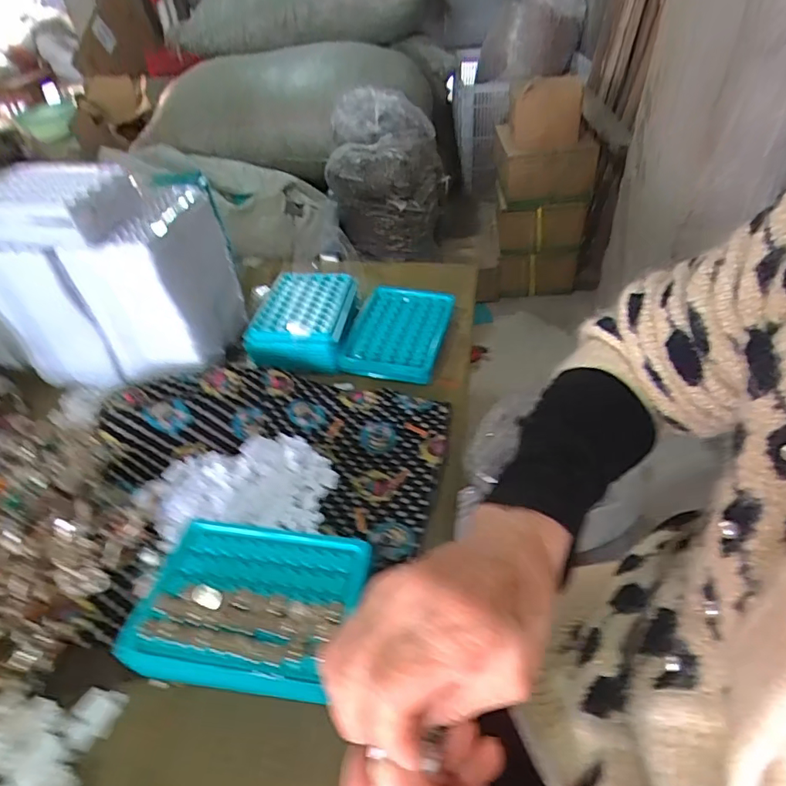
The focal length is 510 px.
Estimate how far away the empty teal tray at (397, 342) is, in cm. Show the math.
Endpoints: (351, 326), (444, 341)
Real size ≈ 10.2 cm
Apparent size = sqrt((444 - 351)^2 + (341 - 326)^2) = 94 px
Depth = focal length * real size / apparent size = 510 * 10.2 / 94 = 55.3 cm
